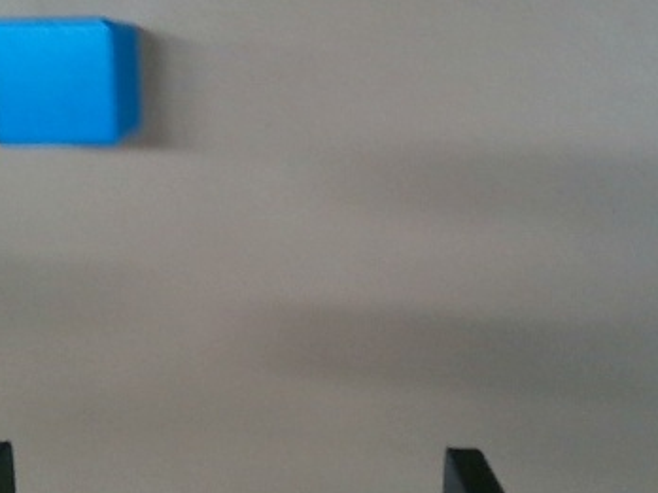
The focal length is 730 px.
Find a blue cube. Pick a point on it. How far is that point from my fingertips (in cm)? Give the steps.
Where the fingertips would meet: pixel (236, 465), depth ≈ 16.4 cm
Blue cube: pixel (65, 82), depth ≈ 28.1 cm
Ahead = object depth - fingertip depth = 28.1 - 16.4 = 11.7 cm
Right of the fingertips ≈ -7.4 cm
Down from the fingertips ≈ -10.5 cm
Straight-line distance = sqrt(ahead^2 + right^2 + down^2) = sqrt(11.7^2 + (-7.4)^2 + (-10.5)^2) = 17.4 cm
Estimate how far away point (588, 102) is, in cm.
32.9
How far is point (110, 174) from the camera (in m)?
0.338
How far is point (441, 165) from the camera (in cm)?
33.6
